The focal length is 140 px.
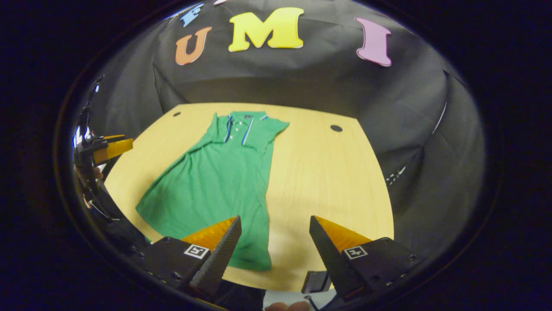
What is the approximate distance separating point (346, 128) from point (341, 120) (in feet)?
0.278

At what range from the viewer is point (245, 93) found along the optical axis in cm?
60.4

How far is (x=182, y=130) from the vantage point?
1.588ft

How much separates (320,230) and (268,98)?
658 millimetres

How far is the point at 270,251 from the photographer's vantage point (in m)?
0.205

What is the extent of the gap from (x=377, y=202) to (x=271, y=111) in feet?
1.928

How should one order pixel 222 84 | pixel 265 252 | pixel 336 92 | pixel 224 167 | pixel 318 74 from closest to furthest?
pixel 265 252 → pixel 224 167 → pixel 318 74 → pixel 336 92 → pixel 222 84

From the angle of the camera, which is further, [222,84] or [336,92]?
[222,84]

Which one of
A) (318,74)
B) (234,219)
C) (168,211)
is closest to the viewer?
(234,219)

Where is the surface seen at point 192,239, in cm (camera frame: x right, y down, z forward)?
(-7.1, 7.6, 7.9)

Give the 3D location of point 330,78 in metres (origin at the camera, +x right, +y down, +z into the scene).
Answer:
(0.220, -0.378, 0.449)

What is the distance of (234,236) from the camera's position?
0.113m

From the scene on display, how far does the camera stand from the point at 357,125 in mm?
568

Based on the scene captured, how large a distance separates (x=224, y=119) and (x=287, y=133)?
289 millimetres

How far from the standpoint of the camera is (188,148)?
0.397 metres

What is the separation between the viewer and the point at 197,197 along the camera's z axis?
27.0cm

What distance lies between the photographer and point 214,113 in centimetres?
54.3

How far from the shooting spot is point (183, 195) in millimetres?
265

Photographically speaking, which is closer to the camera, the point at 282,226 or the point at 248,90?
the point at 282,226

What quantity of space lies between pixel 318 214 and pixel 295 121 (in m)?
0.419

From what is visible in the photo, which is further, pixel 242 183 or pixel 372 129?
pixel 372 129

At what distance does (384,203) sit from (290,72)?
0.624m

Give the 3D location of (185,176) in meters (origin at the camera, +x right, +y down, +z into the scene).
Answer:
(-0.241, 0.050, 0.302)
